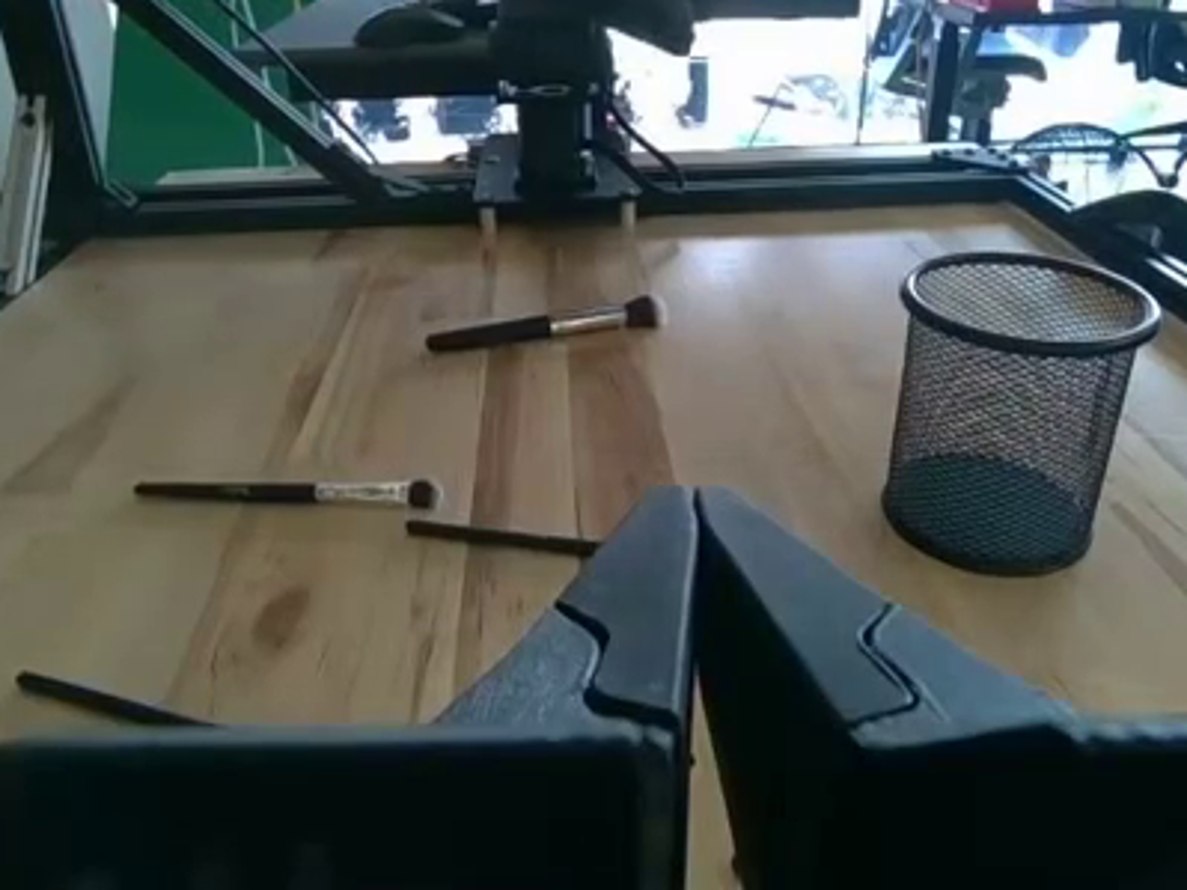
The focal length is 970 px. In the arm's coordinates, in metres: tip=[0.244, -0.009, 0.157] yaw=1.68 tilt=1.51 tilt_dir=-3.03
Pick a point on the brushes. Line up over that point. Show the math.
Brushes: at (287, 495)
Where the gripper would land: below the image
Gap right in the image ~ -0.156 m
Gap up in the image ~ 0.264 m
Image right, in the arm's axes = (cos(yaw), sin(yaw)) = (cos(1.68), sin(1.68)) = (-0.109, 0.994)
Image up, in the arm's axes = (-sin(yaw), cos(yaw)) = (-0.994, -0.109)
Move = gap right * image right + gap up * image up = -0.156 * (-0.109, 0.994) + 0.264 * (-0.994, -0.109) = (-0.245, -0.184) m
Target = tip + move = (0.244, -0.009) + (-0.245, -0.184) = (-0.001, -0.193) m
Length of the move = sqrt((-0.245)**2 + (-0.184)**2) = 0.306 m
Lined up before the move (within 0.02 m)? 0.306 >= 0.02, so no
